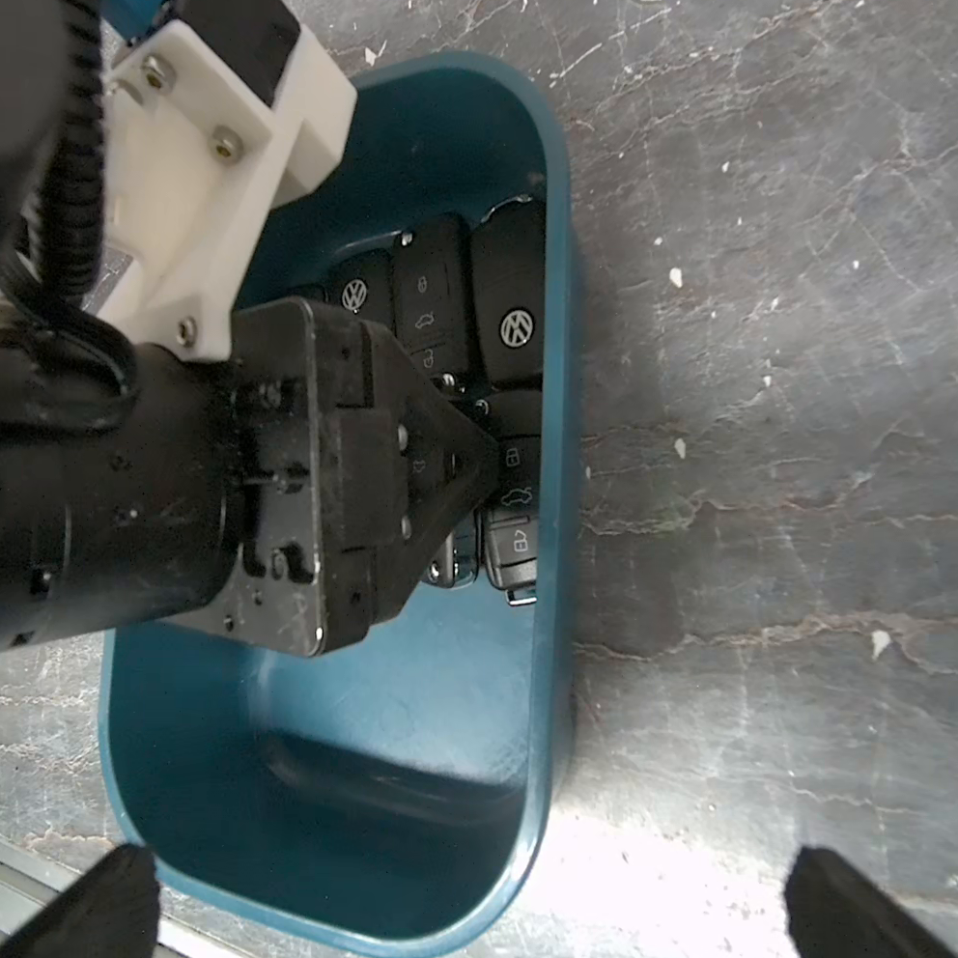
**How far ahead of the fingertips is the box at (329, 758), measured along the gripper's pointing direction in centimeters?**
12.6

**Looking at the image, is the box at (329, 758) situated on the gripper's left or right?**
left

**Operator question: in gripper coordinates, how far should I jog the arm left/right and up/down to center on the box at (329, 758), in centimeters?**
left: 6.2 and down: 11.2

